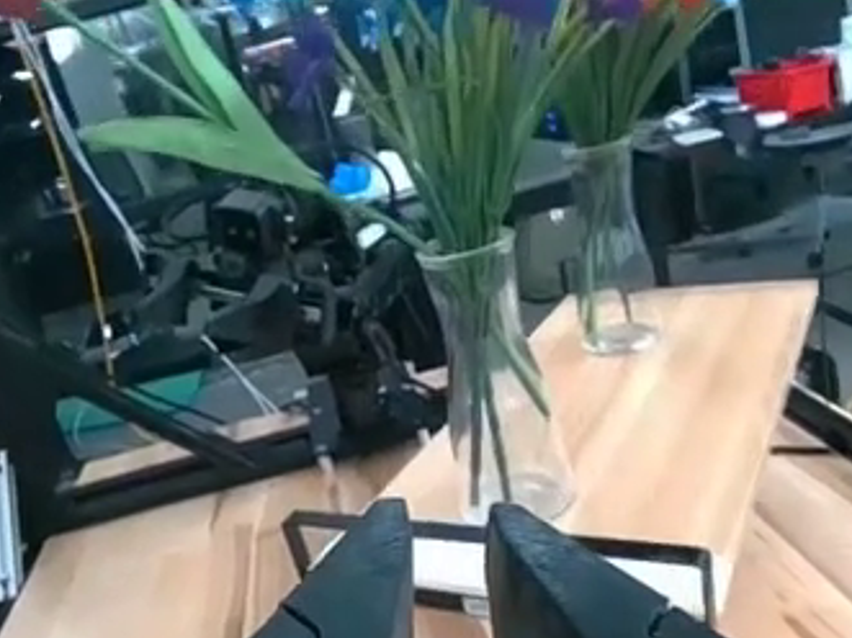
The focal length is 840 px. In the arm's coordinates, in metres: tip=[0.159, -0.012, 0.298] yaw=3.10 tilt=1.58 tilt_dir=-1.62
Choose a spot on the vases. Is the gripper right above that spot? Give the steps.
Vases: at (482, 402)
Spot straight below the gripper: below the image
Offset right in the image ≈ 0.014 m
Offset up in the image ≈ 0.277 m
Image right, in the arm's axes = (cos(yaw), sin(yaw)) = (cos(3.10), sin(3.10)) = (-0.999, 0.042)
Image up, in the arm's axes = (-sin(yaw), cos(yaw)) = (-0.042, -0.999)
Move = offset right * image right + offset up * image up = 0.014 * (-0.999, 0.042) + 0.277 * (-0.042, -0.999) = (-0.026, -0.276) m
Target = tip + move = (0.159, -0.012) + (-0.026, -0.276) = (0.133, -0.288) m
Distance to move = sqrt((-0.026)^2 + (-0.276)^2) = 0.277 m
Lined up (within 0.02 m)? 0.277 >= 0.02, so no
